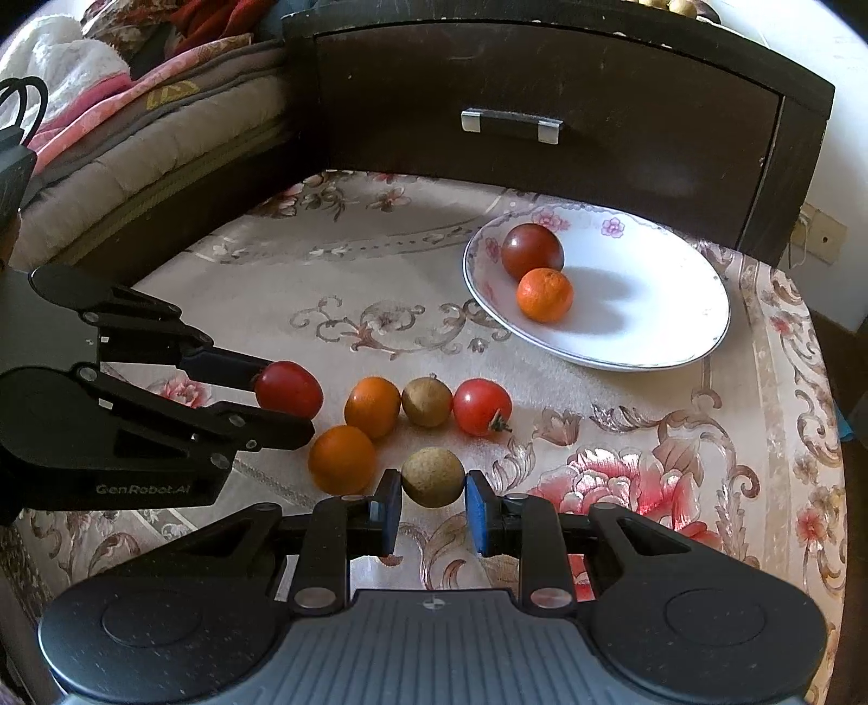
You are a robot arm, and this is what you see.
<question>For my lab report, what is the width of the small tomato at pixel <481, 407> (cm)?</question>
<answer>About 3.0 centimetres, judging by the image.</answer>
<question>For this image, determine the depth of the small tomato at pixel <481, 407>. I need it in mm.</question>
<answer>About 195 millimetres from the camera.</answer>
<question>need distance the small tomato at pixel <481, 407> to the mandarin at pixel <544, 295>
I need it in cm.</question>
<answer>Looks like 8.5 centimetres.</answer>
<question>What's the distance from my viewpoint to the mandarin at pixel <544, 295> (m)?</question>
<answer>Its depth is about 0.230 metres.</answer>
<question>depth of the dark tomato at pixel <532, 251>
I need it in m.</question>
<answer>About 0.247 metres.</answer>
